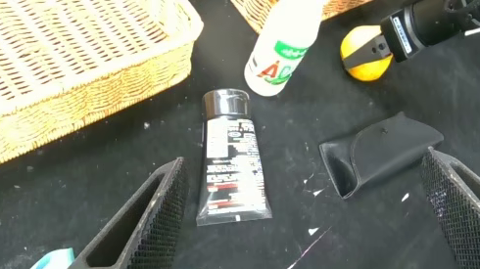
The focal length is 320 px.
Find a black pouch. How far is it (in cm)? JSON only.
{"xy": [364, 156], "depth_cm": 37.8}
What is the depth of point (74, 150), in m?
0.28
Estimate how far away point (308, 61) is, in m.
0.43
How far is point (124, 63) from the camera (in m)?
0.26
